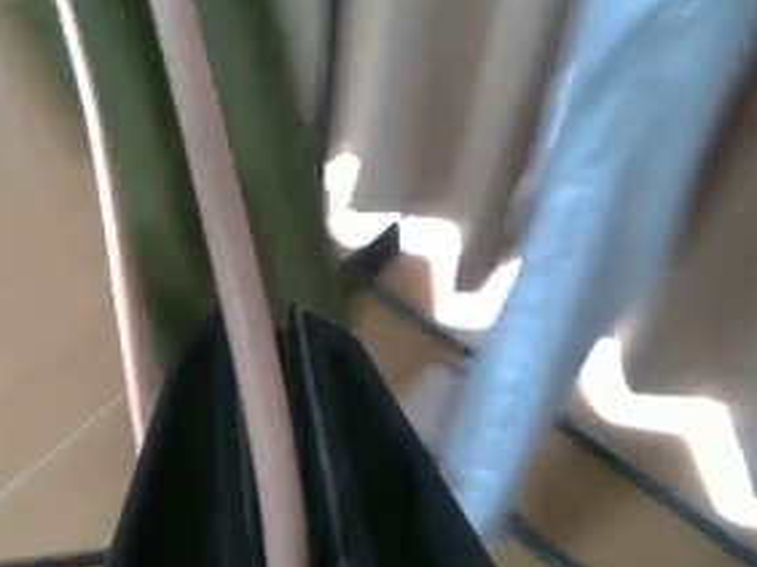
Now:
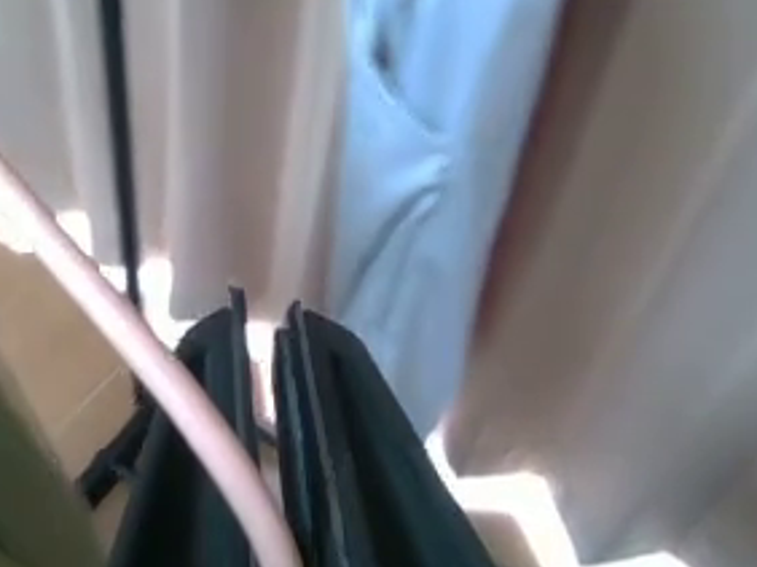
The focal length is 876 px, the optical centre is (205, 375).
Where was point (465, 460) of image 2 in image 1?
[645, 375]
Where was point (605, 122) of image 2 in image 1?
out of view
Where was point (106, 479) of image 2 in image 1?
hidden
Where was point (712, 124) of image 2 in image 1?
out of view
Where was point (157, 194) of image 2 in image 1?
[357, 80]
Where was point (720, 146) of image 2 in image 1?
out of view
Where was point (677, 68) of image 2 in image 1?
out of view
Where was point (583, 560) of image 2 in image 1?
out of view
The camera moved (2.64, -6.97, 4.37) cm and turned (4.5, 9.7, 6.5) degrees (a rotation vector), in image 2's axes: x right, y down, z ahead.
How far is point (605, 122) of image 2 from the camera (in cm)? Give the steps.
Same point in image 1: out of view, so can't triangulate
Estimated depth ≈ 71.5 cm
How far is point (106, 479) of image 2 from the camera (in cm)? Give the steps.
Same point in image 1: hidden, so can't triangulate
Estimated depth ≈ 118.0 cm
